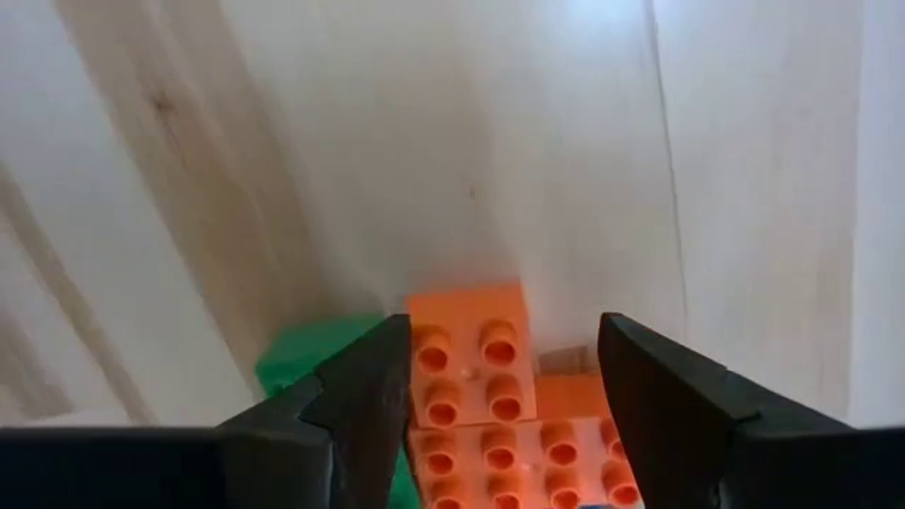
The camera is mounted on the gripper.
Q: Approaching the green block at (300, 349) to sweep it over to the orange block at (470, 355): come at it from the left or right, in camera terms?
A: left
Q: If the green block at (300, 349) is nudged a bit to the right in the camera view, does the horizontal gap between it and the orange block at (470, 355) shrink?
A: yes
